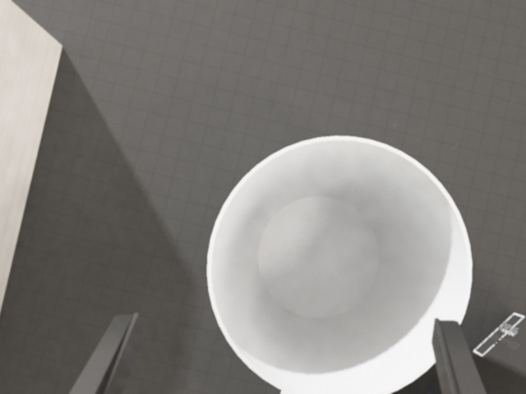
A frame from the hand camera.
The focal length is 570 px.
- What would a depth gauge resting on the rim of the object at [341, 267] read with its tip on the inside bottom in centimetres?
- 11.0 cm
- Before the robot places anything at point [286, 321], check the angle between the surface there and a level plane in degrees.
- 78 degrees
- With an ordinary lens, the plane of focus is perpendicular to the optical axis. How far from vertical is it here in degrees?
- 86 degrees
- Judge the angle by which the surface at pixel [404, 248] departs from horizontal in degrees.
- 81 degrees
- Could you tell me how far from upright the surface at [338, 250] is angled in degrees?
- 90 degrees
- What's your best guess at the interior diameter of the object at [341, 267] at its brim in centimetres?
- 8.9 cm
